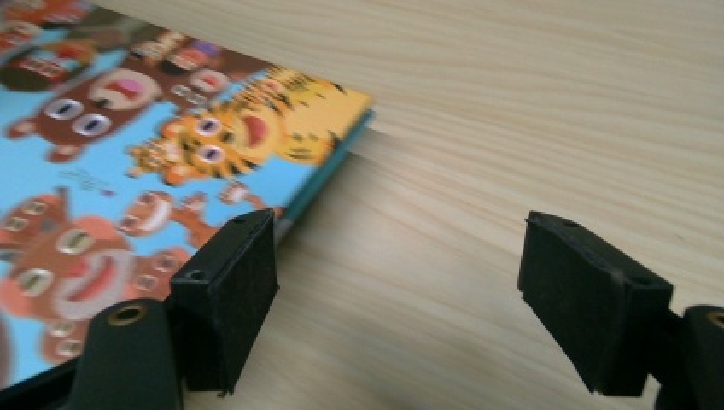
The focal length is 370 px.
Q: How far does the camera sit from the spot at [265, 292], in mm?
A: 85 millimetres
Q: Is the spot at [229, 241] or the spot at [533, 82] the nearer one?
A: The spot at [229, 241]
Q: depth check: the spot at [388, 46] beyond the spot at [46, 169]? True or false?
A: True
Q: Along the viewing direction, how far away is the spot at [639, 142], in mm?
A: 168 millimetres
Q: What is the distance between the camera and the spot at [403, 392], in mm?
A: 114 millimetres
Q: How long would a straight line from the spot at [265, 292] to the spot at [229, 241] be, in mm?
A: 16 millimetres
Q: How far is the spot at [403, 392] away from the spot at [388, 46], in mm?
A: 184 millimetres
